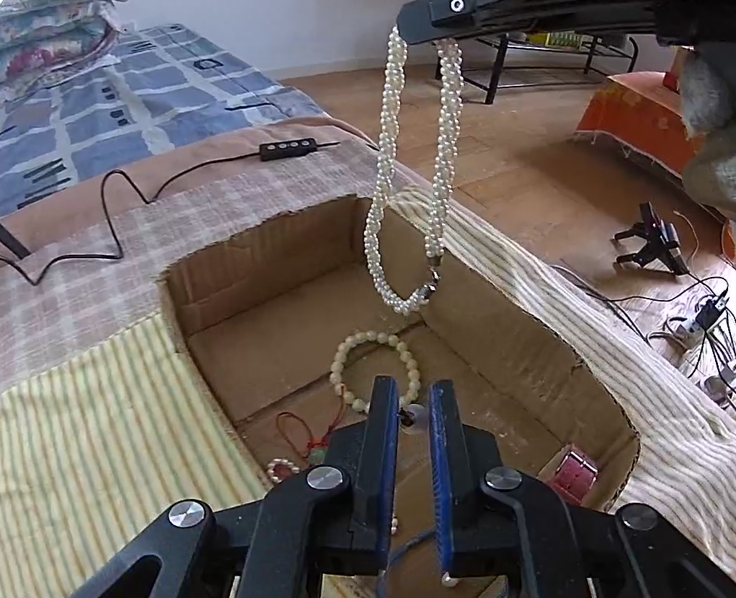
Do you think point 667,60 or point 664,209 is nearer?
point 664,209

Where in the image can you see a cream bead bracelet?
(377, 365)

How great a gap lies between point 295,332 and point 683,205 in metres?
1.494

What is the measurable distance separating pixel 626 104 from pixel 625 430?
1471 millimetres

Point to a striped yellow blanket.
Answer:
(49, 509)

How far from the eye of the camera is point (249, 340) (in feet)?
0.969

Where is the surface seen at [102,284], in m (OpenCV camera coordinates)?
(-0.227, -0.010, 0.330)

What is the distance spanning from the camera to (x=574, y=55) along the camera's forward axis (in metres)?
2.309

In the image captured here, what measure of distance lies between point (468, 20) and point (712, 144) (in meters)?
0.093

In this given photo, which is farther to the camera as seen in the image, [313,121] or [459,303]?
[313,121]

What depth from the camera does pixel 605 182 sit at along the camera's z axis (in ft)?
4.133

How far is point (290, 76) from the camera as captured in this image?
5.374 feet

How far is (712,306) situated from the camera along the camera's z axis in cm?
72.8

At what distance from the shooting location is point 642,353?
323 millimetres

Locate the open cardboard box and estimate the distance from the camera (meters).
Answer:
(207, 293), 0.287 meters

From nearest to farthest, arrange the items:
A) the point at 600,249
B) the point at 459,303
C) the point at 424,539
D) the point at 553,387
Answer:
the point at 424,539 → the point at 553,387 → the point at 459,303 → the point at 600,249

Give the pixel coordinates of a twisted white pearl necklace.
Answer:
(384,185)

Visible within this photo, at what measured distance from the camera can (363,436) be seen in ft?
0.315

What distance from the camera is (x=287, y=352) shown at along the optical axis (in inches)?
11.50

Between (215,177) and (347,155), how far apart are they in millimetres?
152

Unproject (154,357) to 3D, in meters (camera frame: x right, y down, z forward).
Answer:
(-0.149, 0.041, 0.283)
